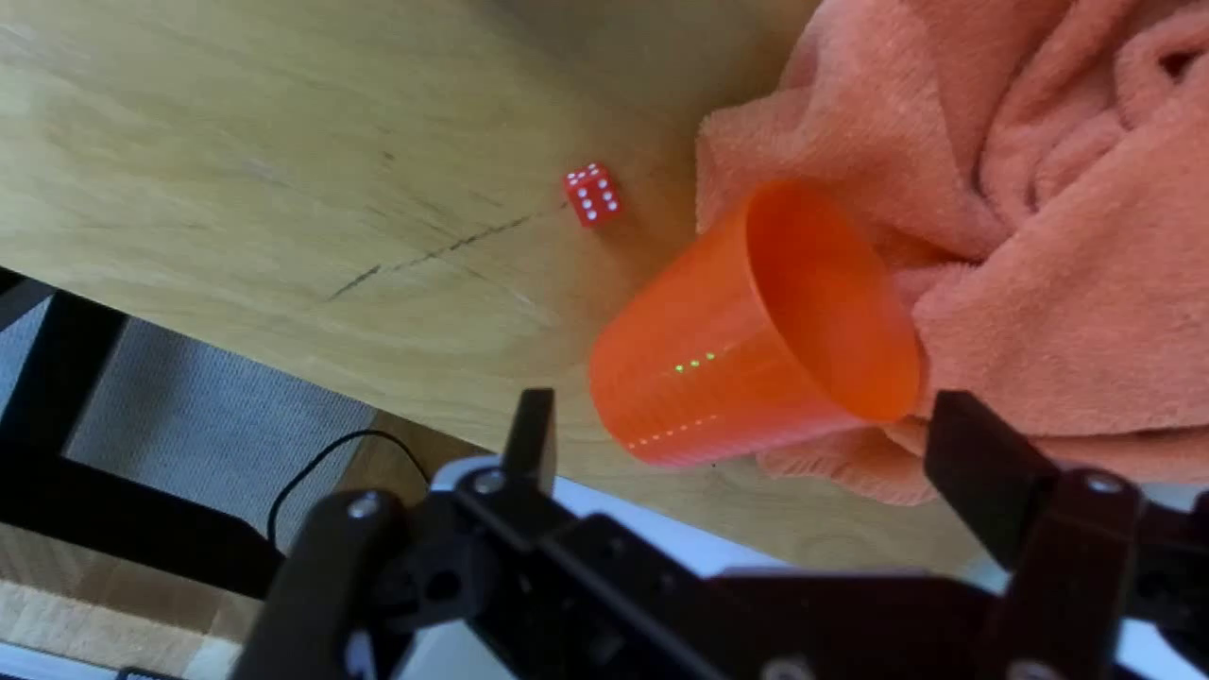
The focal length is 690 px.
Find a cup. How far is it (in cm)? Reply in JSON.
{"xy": [689, 350], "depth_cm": 19.1}
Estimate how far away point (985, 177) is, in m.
0.220
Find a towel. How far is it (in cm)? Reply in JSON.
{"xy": [1067, 312], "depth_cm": 19.3}
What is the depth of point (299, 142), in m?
0.216
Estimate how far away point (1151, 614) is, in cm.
11.4
